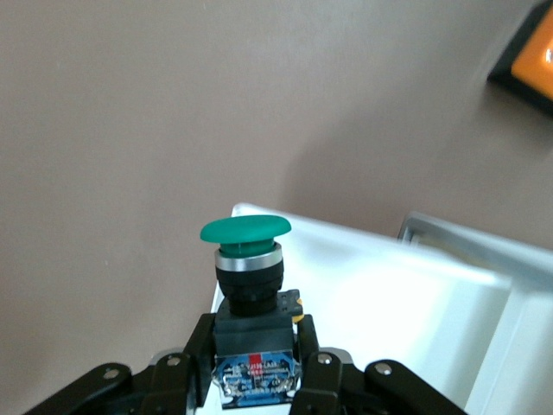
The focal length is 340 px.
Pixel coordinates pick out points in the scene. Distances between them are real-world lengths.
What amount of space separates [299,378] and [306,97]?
9.36 inches

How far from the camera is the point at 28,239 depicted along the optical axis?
33.1 cm

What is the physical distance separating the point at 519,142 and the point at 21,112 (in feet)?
1.513

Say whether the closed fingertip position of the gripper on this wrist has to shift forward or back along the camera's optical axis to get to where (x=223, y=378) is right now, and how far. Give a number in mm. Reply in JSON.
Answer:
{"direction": "back", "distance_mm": 27}

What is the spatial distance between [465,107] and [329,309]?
0.712 ft

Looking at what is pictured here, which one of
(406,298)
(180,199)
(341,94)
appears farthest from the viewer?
(180,199)

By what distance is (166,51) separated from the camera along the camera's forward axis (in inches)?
11.69

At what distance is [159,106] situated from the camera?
0.306 m

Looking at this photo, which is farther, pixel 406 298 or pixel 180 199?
pixel 180 199

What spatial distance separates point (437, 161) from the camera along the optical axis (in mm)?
310

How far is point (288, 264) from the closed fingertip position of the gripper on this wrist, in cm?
10.9

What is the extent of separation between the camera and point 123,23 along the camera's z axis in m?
0.293

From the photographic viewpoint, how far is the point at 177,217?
32.5cm

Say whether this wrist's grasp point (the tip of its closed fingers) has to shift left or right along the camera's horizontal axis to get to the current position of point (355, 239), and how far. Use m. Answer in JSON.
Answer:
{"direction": "right", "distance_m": 0.073}

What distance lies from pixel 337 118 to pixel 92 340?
337 millimetres

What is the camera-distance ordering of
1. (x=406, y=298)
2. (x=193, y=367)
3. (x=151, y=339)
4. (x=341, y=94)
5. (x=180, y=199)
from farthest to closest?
(x=151, y=339) → (x=180, y=199) → (x=341, y=94) → (x=406, y=298) → (x=193, y=367)

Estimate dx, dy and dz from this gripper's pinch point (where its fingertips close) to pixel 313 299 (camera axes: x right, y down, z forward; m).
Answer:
(0.039, 0.014, 0.110)

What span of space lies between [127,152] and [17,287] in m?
0.186

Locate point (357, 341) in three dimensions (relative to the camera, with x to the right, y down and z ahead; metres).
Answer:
(0.066, 0.112, 0.281)

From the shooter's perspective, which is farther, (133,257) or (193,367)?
(133,257)

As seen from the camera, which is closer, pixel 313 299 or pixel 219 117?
pixel 313 299

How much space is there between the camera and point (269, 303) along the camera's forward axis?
143 mm

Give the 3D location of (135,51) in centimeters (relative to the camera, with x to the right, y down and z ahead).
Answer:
(-12.8, -14.1, 29.7)

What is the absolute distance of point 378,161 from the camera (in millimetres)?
312

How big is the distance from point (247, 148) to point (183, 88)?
0.258 feet

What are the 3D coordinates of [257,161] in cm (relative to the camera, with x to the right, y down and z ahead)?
(-2.0, -4.5, 31.4)

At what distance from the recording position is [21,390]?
364mm
